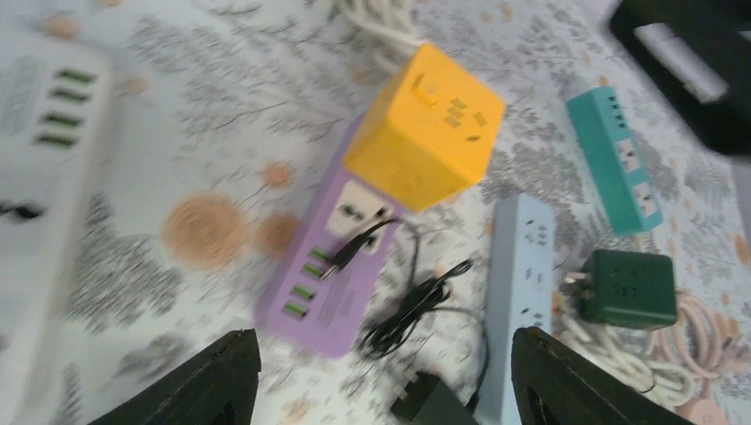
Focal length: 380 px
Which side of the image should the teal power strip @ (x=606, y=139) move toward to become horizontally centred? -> left
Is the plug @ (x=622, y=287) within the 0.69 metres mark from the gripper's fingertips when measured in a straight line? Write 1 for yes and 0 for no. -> 1
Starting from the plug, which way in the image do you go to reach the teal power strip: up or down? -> up
